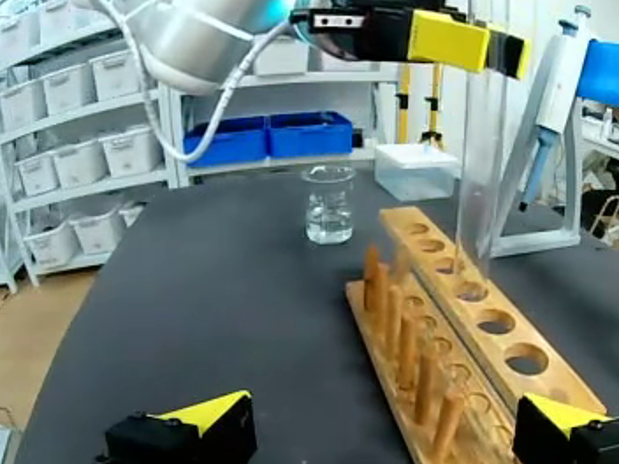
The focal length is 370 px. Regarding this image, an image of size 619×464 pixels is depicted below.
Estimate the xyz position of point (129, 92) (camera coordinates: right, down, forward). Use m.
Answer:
(-0.961, -0.724, 1.669)

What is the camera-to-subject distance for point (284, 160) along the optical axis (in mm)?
1824

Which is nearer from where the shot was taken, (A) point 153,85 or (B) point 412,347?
(B) point 412,347

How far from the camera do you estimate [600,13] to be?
2.06 m

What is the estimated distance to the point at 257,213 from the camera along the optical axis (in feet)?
1.87

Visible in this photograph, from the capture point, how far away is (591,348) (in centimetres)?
23.8

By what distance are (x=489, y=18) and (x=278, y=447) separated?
26.6 cm

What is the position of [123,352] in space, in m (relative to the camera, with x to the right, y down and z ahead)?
(-0.174, 0.102, 0.296)

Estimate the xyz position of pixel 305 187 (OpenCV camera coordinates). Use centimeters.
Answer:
(-0.9, -8.1, 66.8)

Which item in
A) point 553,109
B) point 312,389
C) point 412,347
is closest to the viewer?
point 412,347

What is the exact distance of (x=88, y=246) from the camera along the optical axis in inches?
76.31

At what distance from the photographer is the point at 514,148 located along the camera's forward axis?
0.36m

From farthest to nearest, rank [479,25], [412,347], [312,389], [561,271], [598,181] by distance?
[598,181]
[561,271]
[312,389]
[412,347]
[479,25]

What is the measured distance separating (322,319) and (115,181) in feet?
6.02

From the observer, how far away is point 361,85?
2272 mm

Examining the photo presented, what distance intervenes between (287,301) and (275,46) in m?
1.54

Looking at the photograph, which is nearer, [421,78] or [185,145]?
[185,145]

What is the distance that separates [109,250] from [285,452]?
83.69 inches

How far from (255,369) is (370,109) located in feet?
7.56

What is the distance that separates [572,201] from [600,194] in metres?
1.22

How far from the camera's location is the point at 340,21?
0.670ft

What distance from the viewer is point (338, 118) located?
206.8 centimetres

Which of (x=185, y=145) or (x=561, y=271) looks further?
(x=185, y=145)
